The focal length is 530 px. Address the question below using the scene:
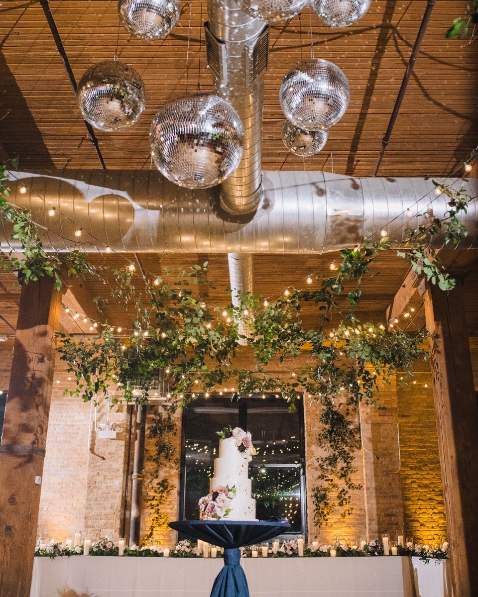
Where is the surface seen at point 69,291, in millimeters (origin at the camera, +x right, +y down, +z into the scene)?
(-2087, -89, 6598)

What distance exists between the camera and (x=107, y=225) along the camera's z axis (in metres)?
3.93

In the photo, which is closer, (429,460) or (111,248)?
(111,248)

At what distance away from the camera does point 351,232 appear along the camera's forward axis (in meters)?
3.99

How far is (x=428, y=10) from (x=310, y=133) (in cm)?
125

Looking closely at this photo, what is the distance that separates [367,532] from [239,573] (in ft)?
18.6

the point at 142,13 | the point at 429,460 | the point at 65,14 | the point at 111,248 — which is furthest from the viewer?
the point at 429,460

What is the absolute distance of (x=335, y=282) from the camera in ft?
15.3

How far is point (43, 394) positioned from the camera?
5129mm

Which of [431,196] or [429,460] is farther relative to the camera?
[429,460]

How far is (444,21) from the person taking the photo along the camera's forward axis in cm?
355

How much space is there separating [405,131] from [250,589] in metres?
5.01

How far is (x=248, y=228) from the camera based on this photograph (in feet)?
12.9

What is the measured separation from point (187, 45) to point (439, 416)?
415 centimetres

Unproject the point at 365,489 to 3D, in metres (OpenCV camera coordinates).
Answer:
(1.91, 2.89, 8.09)

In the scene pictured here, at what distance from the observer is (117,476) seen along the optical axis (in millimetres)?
8266

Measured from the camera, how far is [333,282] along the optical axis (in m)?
4.70

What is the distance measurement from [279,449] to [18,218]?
6.33 metres

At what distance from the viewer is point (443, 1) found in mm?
3418

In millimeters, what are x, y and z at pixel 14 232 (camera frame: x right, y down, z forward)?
(-1716, -507, 4078)

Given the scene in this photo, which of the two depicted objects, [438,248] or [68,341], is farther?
[68,341]

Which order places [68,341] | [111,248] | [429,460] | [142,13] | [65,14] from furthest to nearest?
[429,460]
[68,341]
[111,248]
[65,14]
[142,13]

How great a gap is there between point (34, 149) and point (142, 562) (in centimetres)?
457
